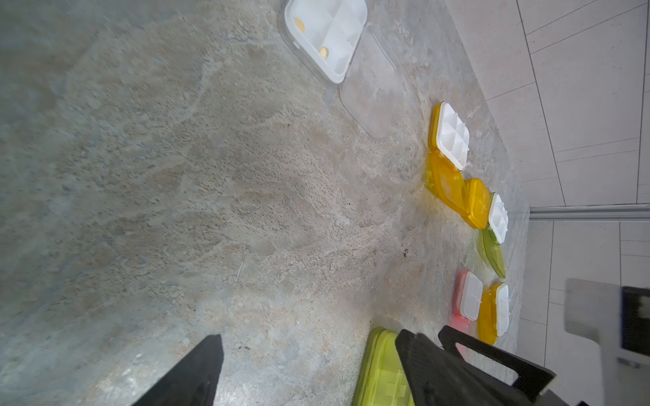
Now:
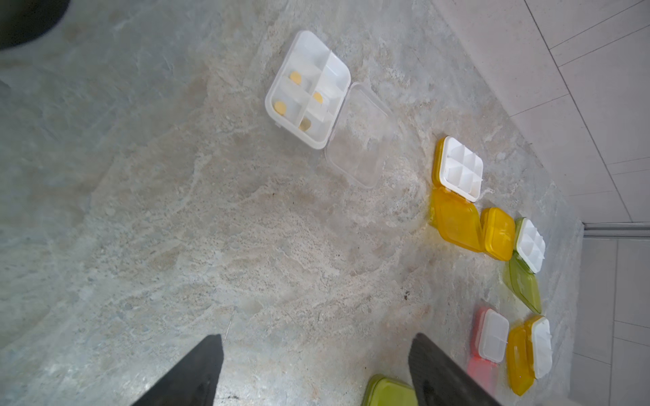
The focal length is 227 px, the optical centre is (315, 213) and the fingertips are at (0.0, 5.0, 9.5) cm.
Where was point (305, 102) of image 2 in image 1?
[326, 26]
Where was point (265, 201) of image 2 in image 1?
[279, 131]
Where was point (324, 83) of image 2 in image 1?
[343, 12]
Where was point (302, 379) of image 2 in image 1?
[314, 330]
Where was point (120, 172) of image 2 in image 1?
[107, 54]
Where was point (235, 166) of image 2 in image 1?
[248, 83]
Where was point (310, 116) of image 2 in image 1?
[329, 45]
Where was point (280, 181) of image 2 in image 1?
[295, 112]
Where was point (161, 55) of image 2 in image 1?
out of view
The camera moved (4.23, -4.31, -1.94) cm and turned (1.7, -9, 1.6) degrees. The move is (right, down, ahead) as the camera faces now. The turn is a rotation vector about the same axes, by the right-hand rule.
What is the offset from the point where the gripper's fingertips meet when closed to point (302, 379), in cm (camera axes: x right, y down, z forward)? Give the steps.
Same point in image 1: (314, 330)
Lens distortion: small
With the camera's turn undone = (314, 330) rotated by (-1.7, 9, -1.6) degrees = (354, 340)
Parallax in x = 354 − 302 = 52 px
Pixels from centre = 354 − 315 = 39 px
Depth = (focal length × move right − pixels from centre × move ahead) ÷ parallax = (227 × 4.23 − 39 × (-1.94)) ÷ 52 = (960.21 − (-75.66)) ÷ 52 = 1035.87 ÷ 52 = 19.9 cm
Right of the camera ≈ -1.1 cm
Down from the camera ≈ 13.6 cm
From the fingertips = (right, down, depth) − fingertips = (-1.1, 13.6, 19.9) − (0.0, 5.0, 9.5) = (-1.1, 8.6, 10.4) cm
Between the fingers? no
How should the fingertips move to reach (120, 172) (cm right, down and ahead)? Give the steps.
Same point in image 1: (107, 54)
Lens distortion: small
With the camera's turn undone = (107, 54) rotated by (-1.7, 9, -1.6) degrees = (164, 86)
Parallax in y = 86 − 172 = -86 px
Pixels from centre = 86 − 213 = -127 px
Depth = (focal length × move down − pixels from centre × move ahead) ÷ parallax = (227 × (-4.31) − (-127) × (-1.94)) ÷ (-86) = (-978.37 − 246.38) ÷ (-86) = -1224.75 ÷ (-86) = 14.2 cm
Right of the camera ≈ -12.2 cm
Down from the camera ≈ -2.4 cm
From the fingertips = (right, down, depth) − fingertips = (-12.2, -2.4, 14.2) − (0.0, 5.0, 9.5) = (-12.2, -7.4, 4.7) cm
Between the fingers? no
